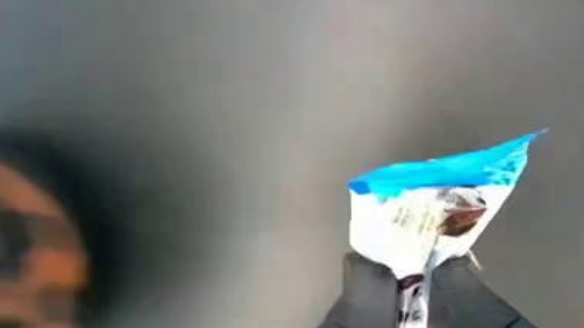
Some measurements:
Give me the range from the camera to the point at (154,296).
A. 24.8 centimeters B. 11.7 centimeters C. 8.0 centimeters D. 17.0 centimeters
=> A
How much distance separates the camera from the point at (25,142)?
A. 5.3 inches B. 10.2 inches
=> B
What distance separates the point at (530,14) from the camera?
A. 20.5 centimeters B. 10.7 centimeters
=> A
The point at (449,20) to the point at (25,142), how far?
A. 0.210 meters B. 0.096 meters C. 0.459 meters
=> A
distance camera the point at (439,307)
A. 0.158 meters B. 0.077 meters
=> B
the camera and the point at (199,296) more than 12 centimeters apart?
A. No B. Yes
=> B
